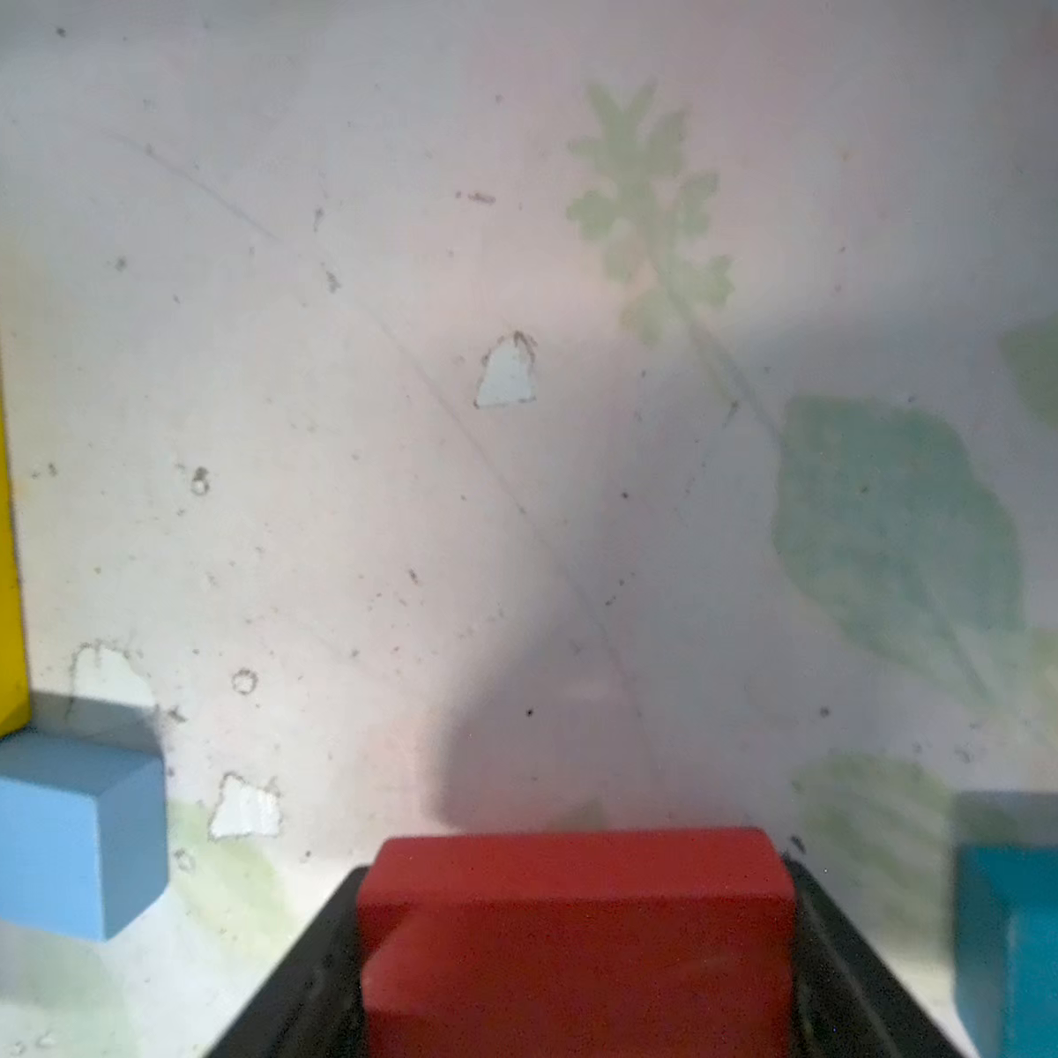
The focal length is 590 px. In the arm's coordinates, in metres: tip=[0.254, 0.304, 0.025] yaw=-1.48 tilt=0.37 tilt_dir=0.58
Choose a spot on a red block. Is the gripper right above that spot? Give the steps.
Red block: at (543, 945)
Going straight down, the gripper lands at: (559, 882)
Error right in the picture ~ 0.001 m
Error up in the picture ~ 0.003 m
Picture right, in the arm's axes = (cos(yaw), sin(yaw)) = (cos(-1.48), sin(-1.48)) = (0.091, -0.996)
Picture up, in the arm's axes = (-sin(yaw), cos(yaw)) = (0.996, 0.091)
Move = error right * picture right + error up * picture up = 0.001 * (0.091, -0.996) + 0.003 * (0.996, 0.091) = (0.003, -0.001) m
Target = tip + move = (0.254, 0.304) + (0.003, -0.001) = (0.257, 0.303) m
Distance to move = sqrt(0.003**2 + (-0.001)**2) = 0.003 m
Lined up (within 0.02 m)? 0.003 < 0.02, so yes
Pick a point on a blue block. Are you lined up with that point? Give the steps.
Blue block: at (19, 831)
Going straight down, the gripper lands at: (559, 882)
Error right in the picture ~ -0.096 m
Error up in the picture ~ 0.001 m
Picture right, in the arm's axes = (cos(yaw), sin(yaw)) = (cos(-1.48), sin(-1.48)) = (0.091, -0.996)
Picture up, in the arm's axes = (-sin(yaw), cos(yaw)) = (0.996, 0.091)
Move = error right * picture right + error up * picture up = -0.096 * (0.091, -0.996) + 0.001 * (0.996, 0.091) = (-0.008, 0.096) m
Target = tip + move = (0.254, 0.304) + (-0.008, 0.096) = (0.246, 0.400) m
Distance to move = sqrt((-0.008)**2 + 0.096**2) = 0.096 m
Lined up (within 0.02 m)? 0.096 >= 0.02, so no
